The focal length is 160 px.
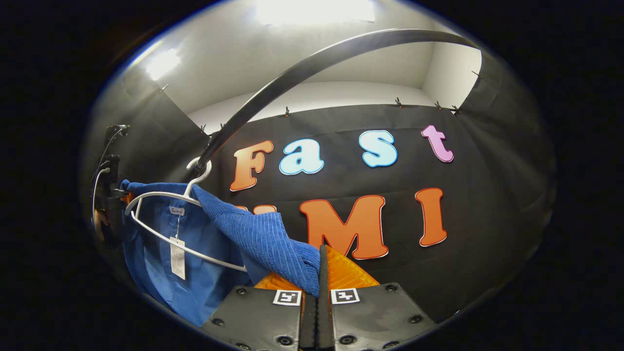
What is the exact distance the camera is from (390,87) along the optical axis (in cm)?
163.9

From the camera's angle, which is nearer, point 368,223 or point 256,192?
point 368,223

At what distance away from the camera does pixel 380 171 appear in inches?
26.45

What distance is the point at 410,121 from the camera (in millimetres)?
765

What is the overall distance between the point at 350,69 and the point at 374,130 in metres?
1.597

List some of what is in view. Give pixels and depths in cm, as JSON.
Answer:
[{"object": "rail", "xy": [312, 63], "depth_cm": 8.8}]

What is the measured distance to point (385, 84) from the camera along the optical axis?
1696 mm

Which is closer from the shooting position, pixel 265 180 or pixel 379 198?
pixel 379 198

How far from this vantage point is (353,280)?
79 mm

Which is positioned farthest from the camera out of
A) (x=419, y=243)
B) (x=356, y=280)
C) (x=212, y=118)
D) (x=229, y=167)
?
(x=212, y=118)

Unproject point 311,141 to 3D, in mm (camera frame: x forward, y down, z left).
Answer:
(839, -239, 12)

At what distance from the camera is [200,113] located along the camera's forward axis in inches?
68.61

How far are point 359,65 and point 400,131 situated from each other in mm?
1612

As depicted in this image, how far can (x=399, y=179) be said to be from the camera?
0.635 meters

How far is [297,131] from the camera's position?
898mm

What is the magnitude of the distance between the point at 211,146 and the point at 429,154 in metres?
0.894

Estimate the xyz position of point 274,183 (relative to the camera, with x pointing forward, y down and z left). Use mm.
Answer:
(769, 25, 198)

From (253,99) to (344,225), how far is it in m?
0.592
